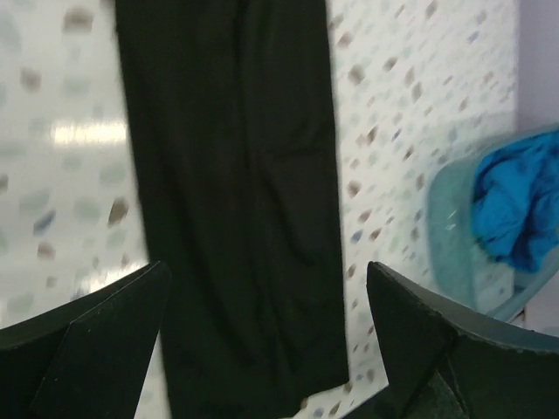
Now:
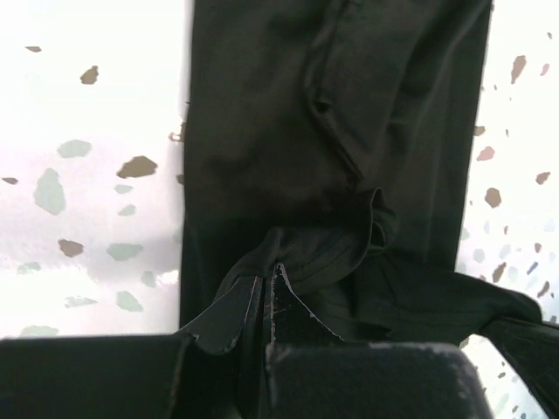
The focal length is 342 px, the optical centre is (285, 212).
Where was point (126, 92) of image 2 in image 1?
out of view
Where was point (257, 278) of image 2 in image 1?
on the gripper
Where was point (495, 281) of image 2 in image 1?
[371, 142]
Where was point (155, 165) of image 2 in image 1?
[92, 19]
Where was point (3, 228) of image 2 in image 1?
out of view
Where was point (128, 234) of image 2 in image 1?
[77, 73]
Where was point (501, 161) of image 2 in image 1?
[358, 47]
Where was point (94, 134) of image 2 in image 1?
out of view
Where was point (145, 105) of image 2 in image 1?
out of view
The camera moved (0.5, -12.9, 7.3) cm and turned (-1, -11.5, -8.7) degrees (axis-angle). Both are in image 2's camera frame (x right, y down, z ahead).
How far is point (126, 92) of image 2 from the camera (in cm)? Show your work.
Match in image 1: out of view, so can't triangulate
Depth ≈ 16.7 cm
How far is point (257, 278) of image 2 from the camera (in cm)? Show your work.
Match in image 1: it moves with the camera, so can't triangulate
Depth ≈ 12.0 cm
